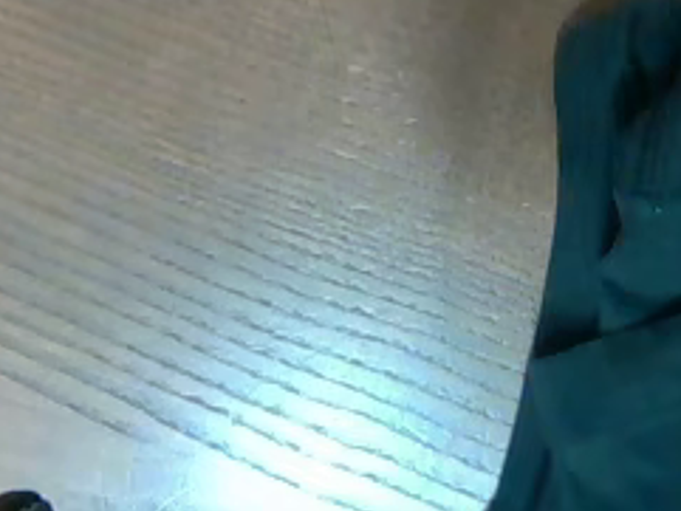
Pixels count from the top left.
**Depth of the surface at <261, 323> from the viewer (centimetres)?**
Approx. 26.1 cm

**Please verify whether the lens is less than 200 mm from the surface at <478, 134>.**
No

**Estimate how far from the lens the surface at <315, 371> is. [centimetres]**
Approx. 26.0 cm

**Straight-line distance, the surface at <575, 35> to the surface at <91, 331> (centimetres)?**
Approx. 15.5 cm

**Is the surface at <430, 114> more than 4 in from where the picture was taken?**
Yes

